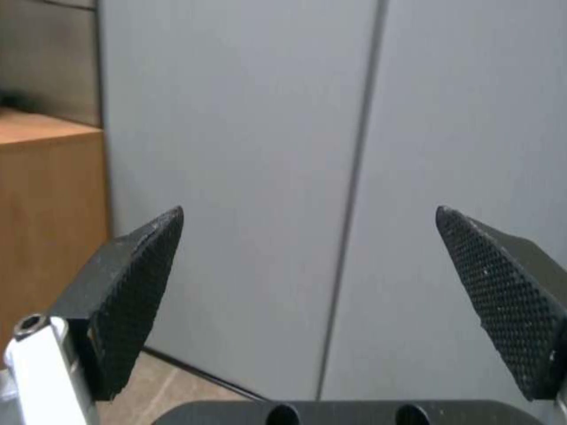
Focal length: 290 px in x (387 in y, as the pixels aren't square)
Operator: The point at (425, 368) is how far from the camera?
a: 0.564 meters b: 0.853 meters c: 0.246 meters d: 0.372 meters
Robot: a
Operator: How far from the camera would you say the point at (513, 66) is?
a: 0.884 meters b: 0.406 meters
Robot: b
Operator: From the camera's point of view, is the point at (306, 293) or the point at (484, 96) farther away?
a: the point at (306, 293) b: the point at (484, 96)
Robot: a
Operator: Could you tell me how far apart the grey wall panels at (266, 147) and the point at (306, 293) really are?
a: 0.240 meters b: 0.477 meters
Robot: a
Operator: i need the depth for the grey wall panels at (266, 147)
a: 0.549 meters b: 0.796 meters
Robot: a
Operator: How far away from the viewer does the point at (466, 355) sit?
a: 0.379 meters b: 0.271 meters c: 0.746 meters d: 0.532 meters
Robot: d
